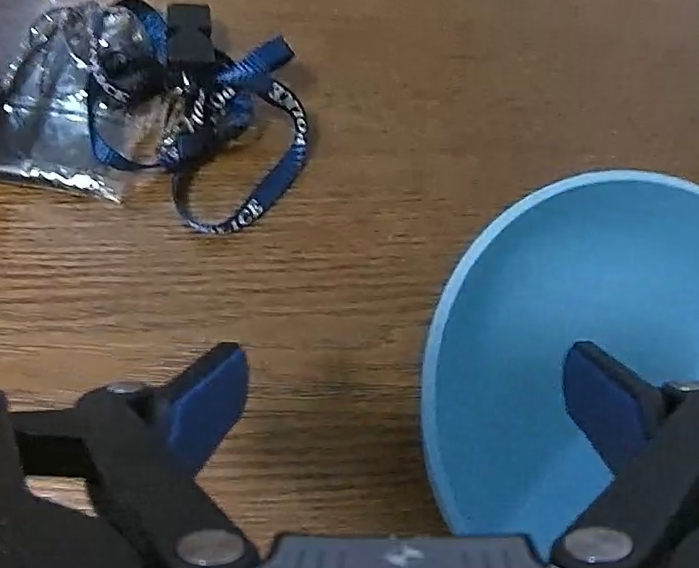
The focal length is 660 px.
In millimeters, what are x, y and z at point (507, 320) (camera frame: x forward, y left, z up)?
(213, -51, -13)

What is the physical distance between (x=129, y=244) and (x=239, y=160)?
0.190ft

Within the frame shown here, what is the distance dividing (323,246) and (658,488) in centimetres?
19.9

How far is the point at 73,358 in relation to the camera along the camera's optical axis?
23.3 cm

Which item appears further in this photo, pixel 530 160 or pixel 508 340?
pixel 530 160

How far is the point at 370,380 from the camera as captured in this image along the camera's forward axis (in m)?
0.243

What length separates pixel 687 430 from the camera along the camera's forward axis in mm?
83

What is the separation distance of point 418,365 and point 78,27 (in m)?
0.215

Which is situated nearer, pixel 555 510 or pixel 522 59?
pixel 555 510

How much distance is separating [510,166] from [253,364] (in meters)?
0.139

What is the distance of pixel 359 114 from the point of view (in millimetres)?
284

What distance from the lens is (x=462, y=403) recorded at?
202 millimetres

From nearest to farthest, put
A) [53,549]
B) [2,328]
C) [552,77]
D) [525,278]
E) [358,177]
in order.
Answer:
[53,549]
[525,278]
[2,328]
[358,177]
[552,77]

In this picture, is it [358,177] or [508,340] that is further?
[358,177]

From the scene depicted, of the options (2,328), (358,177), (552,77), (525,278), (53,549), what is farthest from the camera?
(552,77)

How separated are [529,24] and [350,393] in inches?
8.27

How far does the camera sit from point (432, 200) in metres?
0.272

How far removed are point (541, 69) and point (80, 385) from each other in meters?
0.252

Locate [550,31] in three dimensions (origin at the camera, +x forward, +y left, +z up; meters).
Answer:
(0.316, -0.104, 0.130)

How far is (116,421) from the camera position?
0.091 metres

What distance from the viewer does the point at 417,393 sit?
0.795 ft

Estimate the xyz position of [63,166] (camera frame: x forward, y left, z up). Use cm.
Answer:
(25.1, 11.8, 4.5)

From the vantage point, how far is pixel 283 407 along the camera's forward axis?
0.236 meters
